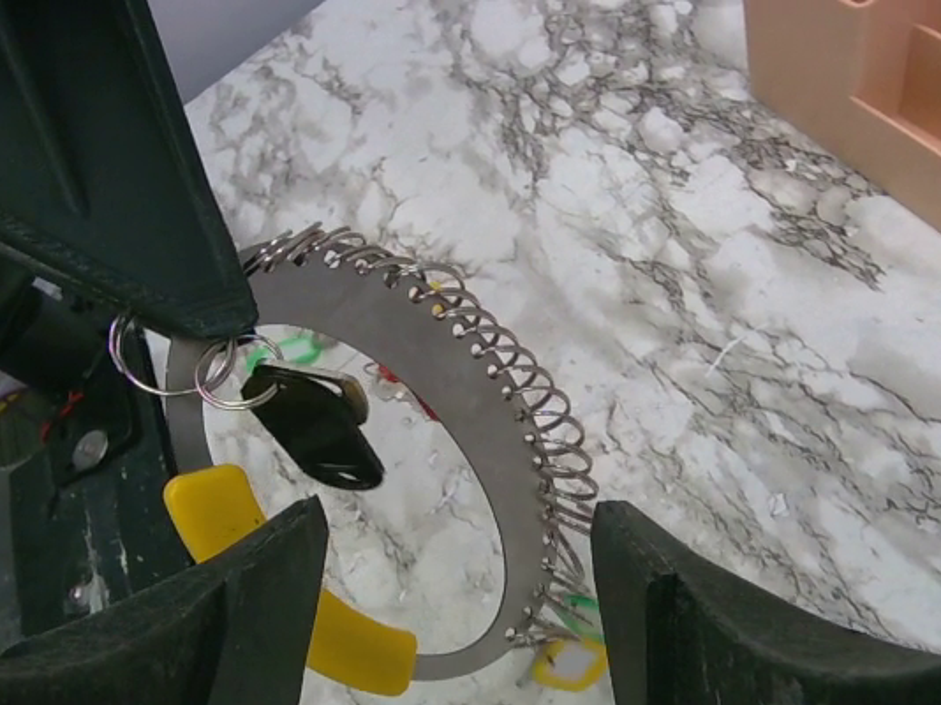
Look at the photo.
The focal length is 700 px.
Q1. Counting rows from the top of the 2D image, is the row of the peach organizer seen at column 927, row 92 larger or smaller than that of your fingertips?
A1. Smaller.

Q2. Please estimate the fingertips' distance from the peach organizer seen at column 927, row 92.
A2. Roughly 32.2 centimeters.

